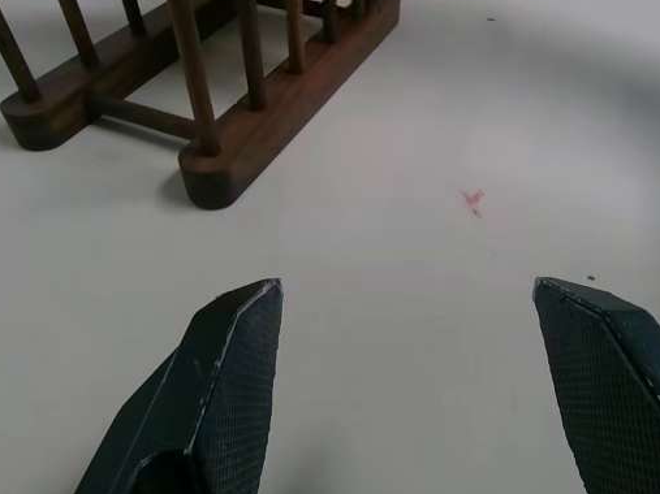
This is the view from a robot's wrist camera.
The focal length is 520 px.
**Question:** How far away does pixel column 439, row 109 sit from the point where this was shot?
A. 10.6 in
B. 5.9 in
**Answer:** A

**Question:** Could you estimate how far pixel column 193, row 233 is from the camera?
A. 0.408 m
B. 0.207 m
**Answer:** B

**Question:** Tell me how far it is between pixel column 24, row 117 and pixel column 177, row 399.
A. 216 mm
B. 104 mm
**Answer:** A

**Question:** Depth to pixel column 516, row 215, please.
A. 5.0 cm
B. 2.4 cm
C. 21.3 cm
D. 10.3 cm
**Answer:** C

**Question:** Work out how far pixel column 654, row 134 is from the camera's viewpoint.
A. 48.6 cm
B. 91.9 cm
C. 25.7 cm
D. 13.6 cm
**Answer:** C

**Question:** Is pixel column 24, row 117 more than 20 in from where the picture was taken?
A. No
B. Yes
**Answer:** A

